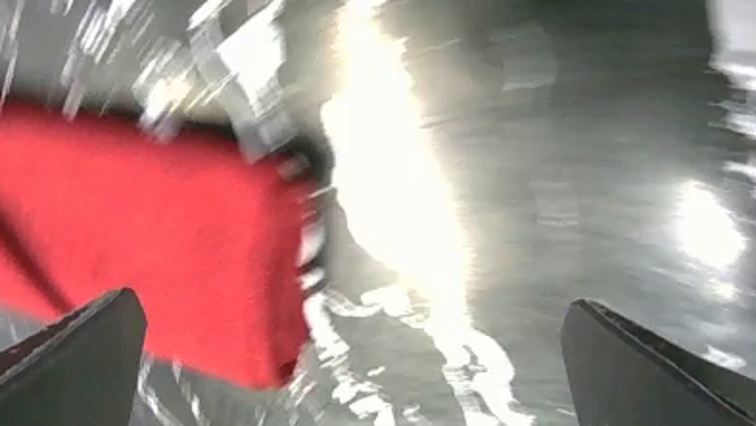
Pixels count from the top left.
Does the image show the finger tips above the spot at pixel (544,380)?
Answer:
yes
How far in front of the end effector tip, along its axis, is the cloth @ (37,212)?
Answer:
10.9 cm
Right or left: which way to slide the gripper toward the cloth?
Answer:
left
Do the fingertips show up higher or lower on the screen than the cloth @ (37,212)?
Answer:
lower
